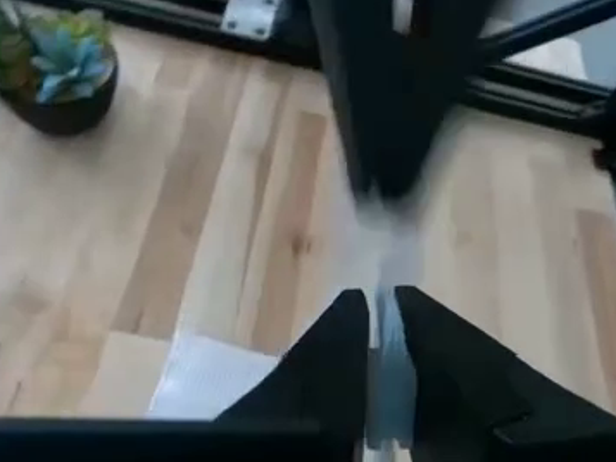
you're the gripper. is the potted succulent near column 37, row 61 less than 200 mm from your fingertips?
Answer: no
